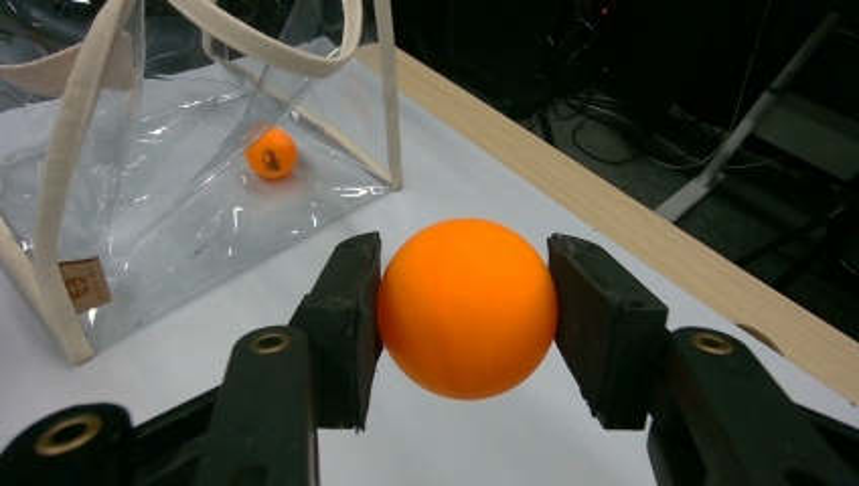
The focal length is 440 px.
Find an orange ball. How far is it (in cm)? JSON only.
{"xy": [272, 152], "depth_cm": 33.8}
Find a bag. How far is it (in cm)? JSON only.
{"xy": [140, 211], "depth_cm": 32.1}
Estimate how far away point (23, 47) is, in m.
0.31
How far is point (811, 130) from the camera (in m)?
1.19
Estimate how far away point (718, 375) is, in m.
0.06
